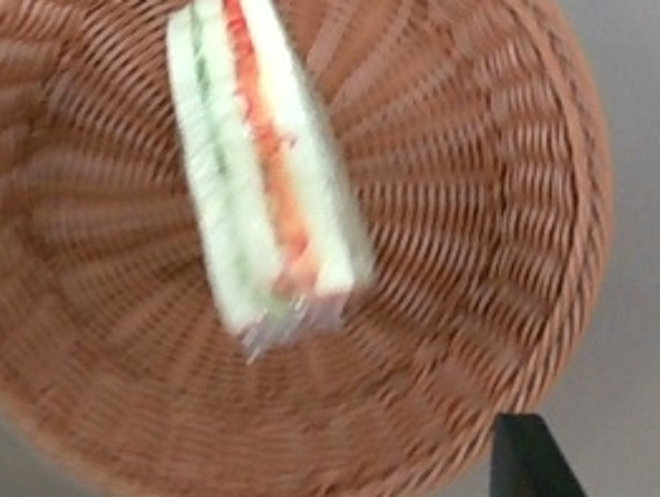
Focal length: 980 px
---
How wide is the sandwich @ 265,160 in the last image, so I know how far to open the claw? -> 57mm
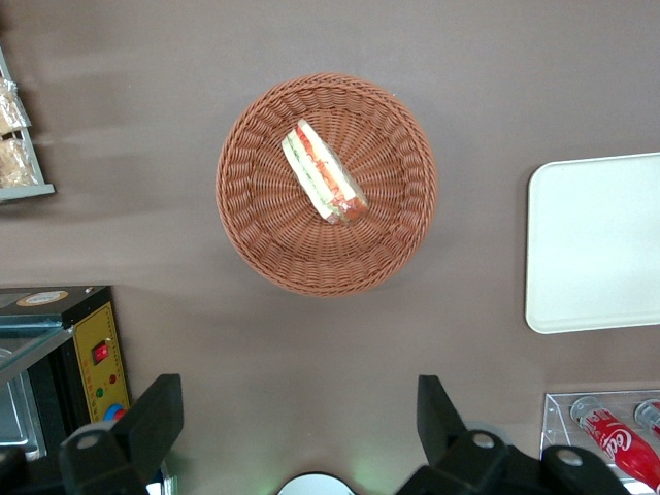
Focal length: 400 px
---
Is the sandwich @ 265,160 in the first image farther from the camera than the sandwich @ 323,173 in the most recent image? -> no
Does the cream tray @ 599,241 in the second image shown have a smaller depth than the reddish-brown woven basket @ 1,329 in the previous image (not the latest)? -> no
